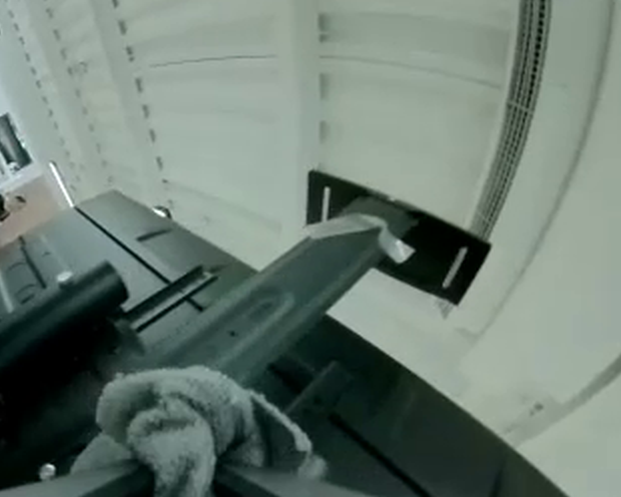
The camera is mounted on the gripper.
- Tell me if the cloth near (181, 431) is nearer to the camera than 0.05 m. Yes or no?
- no
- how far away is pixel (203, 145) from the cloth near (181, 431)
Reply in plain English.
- The distance from the cloth near (181, 431) to pixel (203, 145) is 2.43 m.
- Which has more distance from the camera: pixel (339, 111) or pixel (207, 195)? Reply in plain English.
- Between pixel (207, 195) and pixel (339, 111), the object deeper in the scene is pixel (207, 195).
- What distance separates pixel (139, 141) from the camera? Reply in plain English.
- The distance between the lens and pixel (139, 141) is 2.47 m.
